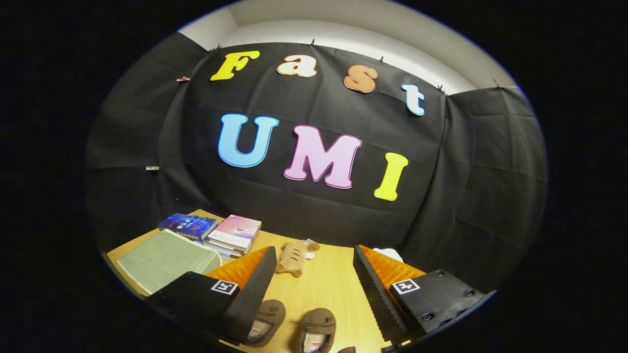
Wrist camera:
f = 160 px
1. Estimate depth: the desk at (324, 284). Reply in plain English.
47.1 centimetres or so.
2. If I'm looking through this camera, how far away is the small plush toy at (293, 257)? Reply in plain English.
Looks like 52.9 centimetres.
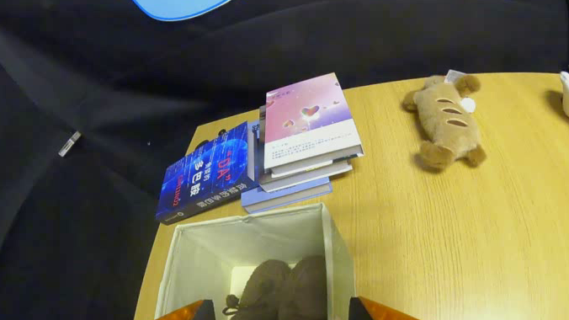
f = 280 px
3. Estimate depth: the brown plush toy at (445, 119). Reply in plain English.
41.5 centimetres or so.
4. If I'm looking through this camera, how far away is the open storage box at (251, 236)? Reply in plain English.
Looks like 32.4 centimetres.
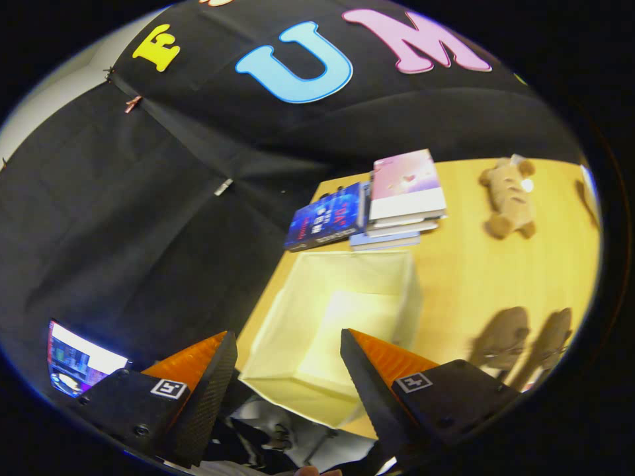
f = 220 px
5. Estimate depth: the dark blue book at (325, 217). Reply in plain English.
61.1 centimetres or so.
6. If I'm looking through this camera, how far away is the surface at (399, 254)? Reply in plain English.
Looks like 27.8 centimetres.
